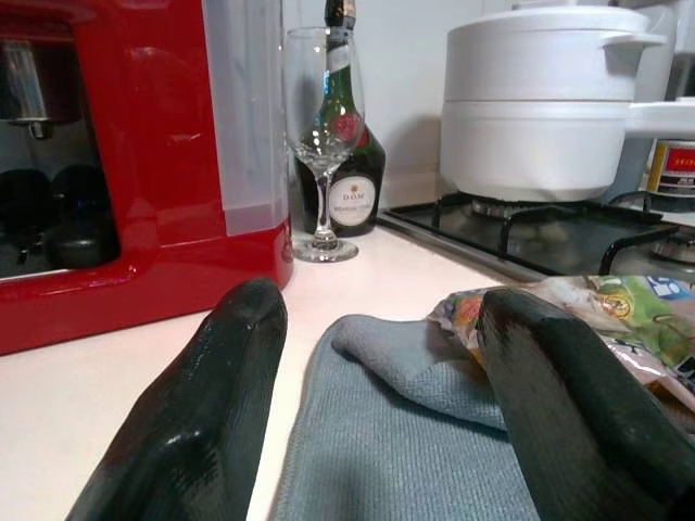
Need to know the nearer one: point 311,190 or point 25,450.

Point 25,450 is closer to the camera.

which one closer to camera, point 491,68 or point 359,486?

The closer one is point 359,486.

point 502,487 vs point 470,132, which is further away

Point 470,132 is the farther one.

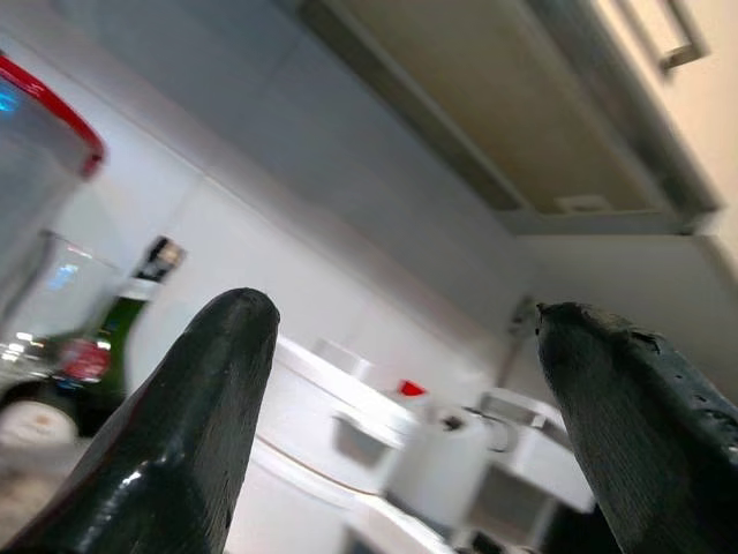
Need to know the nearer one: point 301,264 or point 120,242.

Point 120,242 is closer to the camera.

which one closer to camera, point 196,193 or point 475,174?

The closer one is point 196,193.

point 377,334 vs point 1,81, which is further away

Point 377,334 is the farther one.

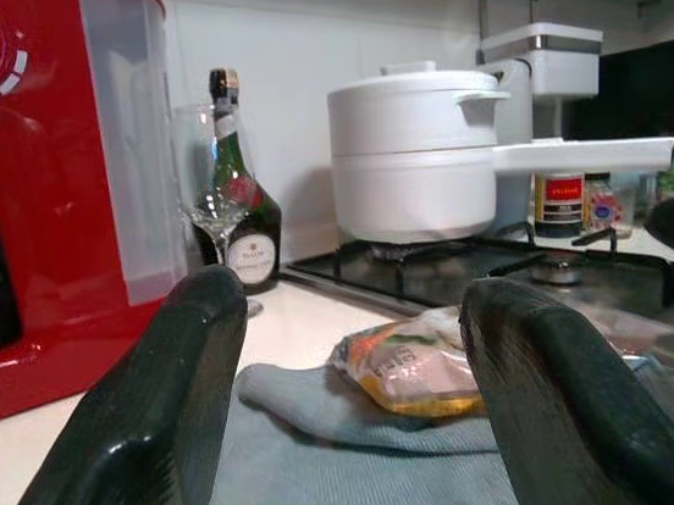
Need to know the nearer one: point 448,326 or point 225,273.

Point 225,273 is closer to the camera.

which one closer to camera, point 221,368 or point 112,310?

The closer one is point 221,368.

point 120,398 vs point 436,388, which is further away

Point 436,388 is the farther one.

